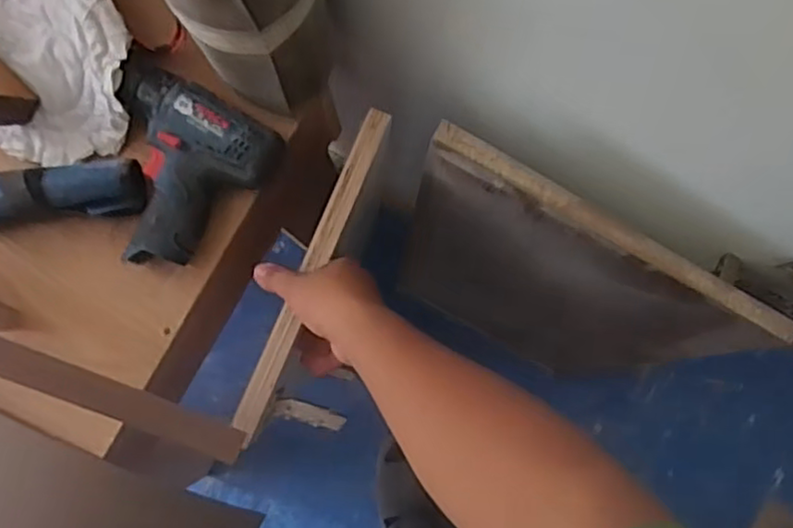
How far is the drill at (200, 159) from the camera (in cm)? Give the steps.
Edge pixels: (137, 52), (137, 264)
True span ≈ 19.1 cm
Apparent span = 264 − 52 = 212 px
Focal length ≈ 670 px
Distance = focal length × true span / apparent span = 670 × 19.1 / 212 = 60.4 cm
